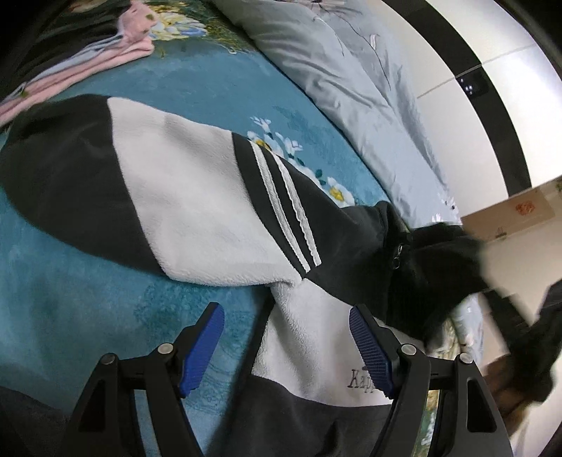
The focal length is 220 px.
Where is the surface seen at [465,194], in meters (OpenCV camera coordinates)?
(1.457, -0.407, 1.242)

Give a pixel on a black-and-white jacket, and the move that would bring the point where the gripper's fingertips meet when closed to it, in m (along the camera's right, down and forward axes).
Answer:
[197, 197], offset (-0.077, -0.078, 0.050)

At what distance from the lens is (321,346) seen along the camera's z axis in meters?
0.20

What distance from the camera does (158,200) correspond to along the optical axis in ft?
0.52

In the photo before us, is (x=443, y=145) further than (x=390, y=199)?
Yes

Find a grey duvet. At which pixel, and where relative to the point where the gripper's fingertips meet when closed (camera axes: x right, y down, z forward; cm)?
(351,88), offset (16.8, -42.0, 27.7)

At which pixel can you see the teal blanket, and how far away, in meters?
(218, 91), 0.270 meters

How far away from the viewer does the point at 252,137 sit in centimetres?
28.1

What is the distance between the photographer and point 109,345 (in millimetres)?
118

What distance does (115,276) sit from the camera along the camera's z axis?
0.457ft

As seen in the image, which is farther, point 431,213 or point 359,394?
point 431,213

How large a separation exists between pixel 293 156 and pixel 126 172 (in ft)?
0.80

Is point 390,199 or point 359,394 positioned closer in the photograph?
point 359,394

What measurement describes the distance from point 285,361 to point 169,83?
1.289 feet

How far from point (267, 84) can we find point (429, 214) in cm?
50.7

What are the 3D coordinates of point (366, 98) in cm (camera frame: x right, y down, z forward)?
(21.7, -38.6, 44.0)

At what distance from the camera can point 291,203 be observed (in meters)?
0.22

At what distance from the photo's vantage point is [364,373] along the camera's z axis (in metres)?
0.22

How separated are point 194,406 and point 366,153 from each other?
0.54 m

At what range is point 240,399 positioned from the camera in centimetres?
15.6
